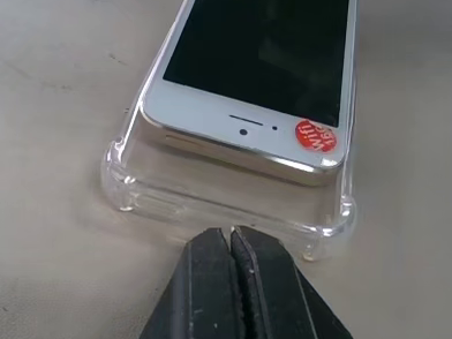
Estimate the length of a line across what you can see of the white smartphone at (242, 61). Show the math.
True size ~ 5.9 cm
Edge pixels: (157, 58), (353, 65)
Size in pixels = sqrt((353 - 157)**2 + (65 - 58)**2) = 196 px
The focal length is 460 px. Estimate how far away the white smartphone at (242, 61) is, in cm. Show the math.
Depth = focal length * true size / size in pixels = 460 * 5.9 / 196 = 13.8 cm
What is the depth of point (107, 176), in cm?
11.7
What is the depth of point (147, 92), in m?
0.122
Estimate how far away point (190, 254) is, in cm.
8.8
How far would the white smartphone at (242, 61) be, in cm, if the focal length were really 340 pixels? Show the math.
Depth = focal length * true size / size in pixels = 340 * 5.9 / 196 = 10.2 cm
